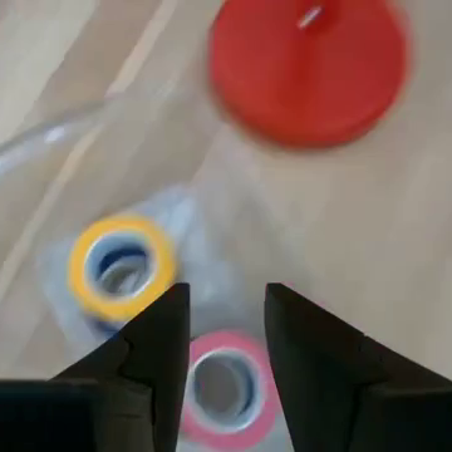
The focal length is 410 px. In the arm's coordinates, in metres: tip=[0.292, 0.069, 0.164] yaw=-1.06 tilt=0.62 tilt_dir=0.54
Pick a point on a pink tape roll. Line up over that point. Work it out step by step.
Pink tape roll: at (227, 345)
Spot straight below the gripper: (209, 325)
Gap right in the picture ~ 0.010 m
Gap up in the picture ~ -0.013 m
Picture right, in the arm's axes = (cos(yaw), sin(yaw)) = (cos(-1.06), sin(-1.06)) = (0.489, -0.872)
Picture up, in the arm's axes = (-sin(yaw), cos(yaw)) = (0.872, 0.489)
Move = gap right * picture right + gap up * picture up = 0.010 * (0.489, -0.872) + (-0.013) * (0.872, 0.489) = (-0.006, -0.015) m
Target = tip + move = (0.292, 0.069) + (-0.006, -0.015) = (0.286, 0.054) m
Distance to move = sqrt((-0.006)**2 + (-0.015)**2) = 0.016 m
Lined up already (within 0.02 m)? 0.016 < 0.02, so yes
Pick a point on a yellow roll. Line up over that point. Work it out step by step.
Yellow roll: at (113, 308)
Spot straight below the gripper: (209, 325)
Gap right in the picture ~ -0.056 m
Gap up in the picture ~ 0.007 m
Picture right, in the arm's axes = (cos(yaw), sin(yaw)) = (cos(-1.06), sin(-1.06)) = (0.489, -0.872)
Picture up, in the arm's axes = (-sin(yaw), cos(yaw)) = (0.872, 0.489)
Move = gap right * picture right + gap up * picture up = -0.056 * (0.489, -0.872) + 0.007 * (0.872, 0.489) = (-0.021, 0.052) m
Target = tip + move = (0.292, 0.069) + (-0.021, 0.052) = (0.271, 0.121) m
Distance to move = sqrt((-0.021)**2 + 0.052**2) = 0.056 m
Lined up already (within 0.02 m)? 0.056 >= 0.02, so no
